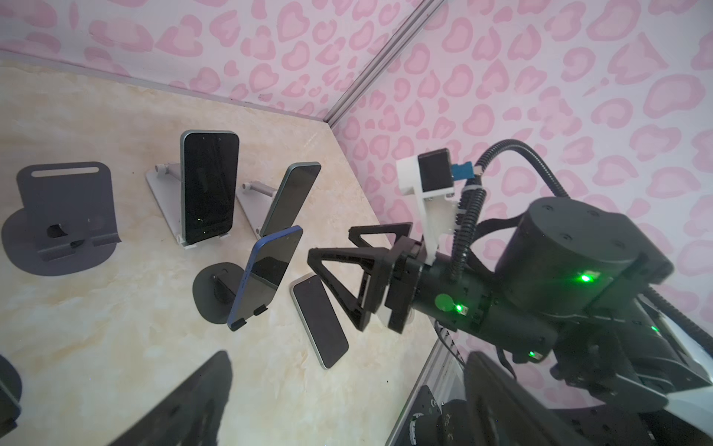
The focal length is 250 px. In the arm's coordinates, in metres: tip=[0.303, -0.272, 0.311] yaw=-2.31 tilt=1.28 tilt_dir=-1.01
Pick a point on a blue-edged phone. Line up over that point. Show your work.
Blue-edged phone: at (273, 249)
Spot straight below the gripper: (155, 419)
Error right in the image ≈ 0.023 m
Error up in the image ≈ 0.135 m
Image right, in the arm's axes = (cos(yaw), sin(yaw)) = (cos(-2.31), sin(-2.31)) = (-0.674, -0.739)
Image up, in the arm's axes = (-sin(yaw), cos(yaw)) = (0.739, -0.674)
Move = error right × image right + error up × image up = 0.023 × (-0.674, -0.739) + 0.135 × (0.739, -0.674) = (0.084, -0.108) m
New position = tip + move = (0.303, -0.272) + (0.084, -0.108) = (0.387, -0.380) m
Length of the move = √(0.084² + (-0.108)²) = 0.137 m
Lined up already (within 0.02 m)? 0.137 ≥ 0.02, so no
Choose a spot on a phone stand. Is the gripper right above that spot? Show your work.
Phone stand: at (164, 175)
Spot straight below the gripper: (155, 419)
Error right in the image ≈ -0.111 m, ignoring height (the point only appears right of the landing spot because of the viewpoint)
Error up in the image ≈ 0.268 m
Image right, in the arm's axes = (cos(yaw), sin(yaw)) = (cos(-2.31), sin(-2.31)) = (-0.674, -0.739)
Image up, in the arm's axes = (-sin(yaw), cos(yaw)) = (0.739, -0.674)
Move = error right × image right + error up × image up = -0.111 × (-0.674, -0.739) + 0.268 × (0.739, -0.674) = (0.273, -0.099) m
New position = tip + move = (0.303, -0.272) + (0.273, -0.099) = (0.576, -0.371) m
Length of the move = √(0.273² + (-0.099)²) = 0.290 m
Lined up (within 0.02 m)? 0.290 ≥ 0.02, so no
